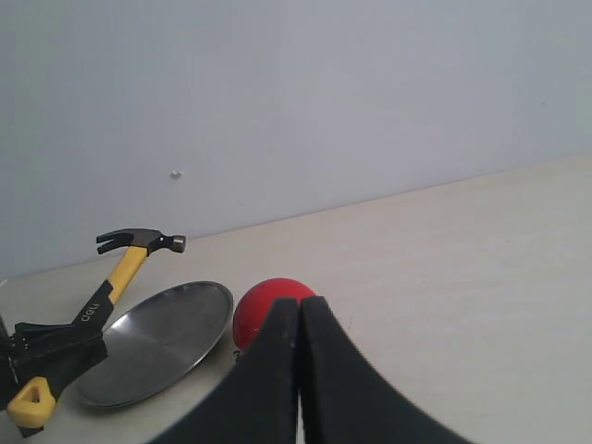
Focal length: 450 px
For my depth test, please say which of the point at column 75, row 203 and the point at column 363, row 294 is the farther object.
the point at column 75, row 203
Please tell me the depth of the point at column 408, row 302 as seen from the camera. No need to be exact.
around 464 millimetres
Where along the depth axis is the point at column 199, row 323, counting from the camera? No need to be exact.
around 563 millimetres
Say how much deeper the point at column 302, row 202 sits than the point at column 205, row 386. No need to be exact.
around 263 millimetres
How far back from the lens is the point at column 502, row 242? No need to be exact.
around 497 millimetres
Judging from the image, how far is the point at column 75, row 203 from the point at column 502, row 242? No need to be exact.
around 718 millimetres
